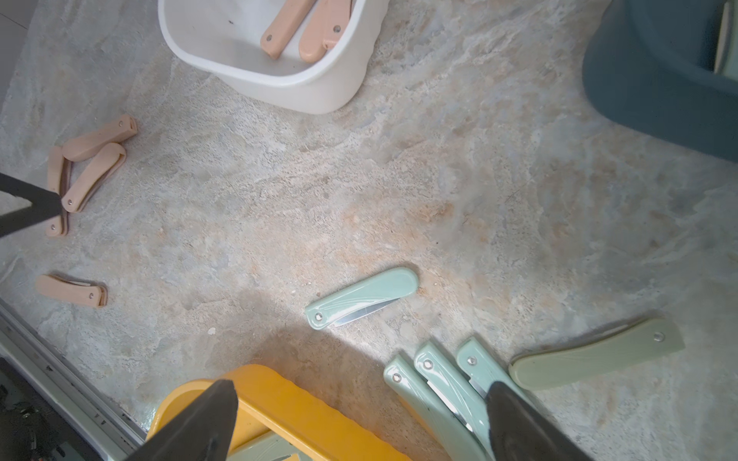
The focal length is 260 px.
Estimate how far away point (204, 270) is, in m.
0.267
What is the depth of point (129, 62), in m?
0.304
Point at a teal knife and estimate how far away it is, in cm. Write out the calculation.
Position in the image: (359, 300)
Edge pixels: (308, 322), (416, 275)
Size in pixels = √((416 − 308)² + (322 − 275)²) = 118 px
Real size ≈ 10.0 cm
Depth = focal length × real size / size in pixels = 260 × 10.0 / 118 = 22.0 cm
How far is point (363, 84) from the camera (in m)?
0.228
